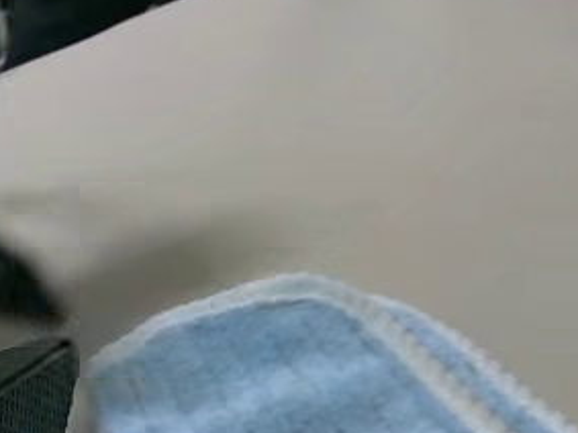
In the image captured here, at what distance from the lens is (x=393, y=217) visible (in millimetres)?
338

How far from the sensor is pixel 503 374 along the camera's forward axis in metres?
0.247

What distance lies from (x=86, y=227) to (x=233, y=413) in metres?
0.160

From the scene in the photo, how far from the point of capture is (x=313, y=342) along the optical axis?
0.911 ft

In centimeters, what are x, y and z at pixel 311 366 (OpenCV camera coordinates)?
(0.8, 5.0, 26.7)

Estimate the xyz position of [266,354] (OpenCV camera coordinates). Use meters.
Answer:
(-0.008, 0.048, 0.277)

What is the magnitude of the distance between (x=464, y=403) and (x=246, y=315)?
92mm

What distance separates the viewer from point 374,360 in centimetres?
26.2

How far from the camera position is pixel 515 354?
0.255 meters

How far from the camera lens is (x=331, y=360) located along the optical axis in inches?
10.52

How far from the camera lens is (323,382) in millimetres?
259

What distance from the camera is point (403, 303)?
0.287 metres

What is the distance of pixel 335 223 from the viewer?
34.1 cm

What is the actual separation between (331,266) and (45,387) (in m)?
0.230

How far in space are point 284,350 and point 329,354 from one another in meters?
0.016

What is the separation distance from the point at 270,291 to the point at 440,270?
0.064 metres

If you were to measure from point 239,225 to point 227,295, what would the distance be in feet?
0.183

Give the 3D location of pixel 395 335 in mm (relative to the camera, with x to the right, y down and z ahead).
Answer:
(36, 41, 271)
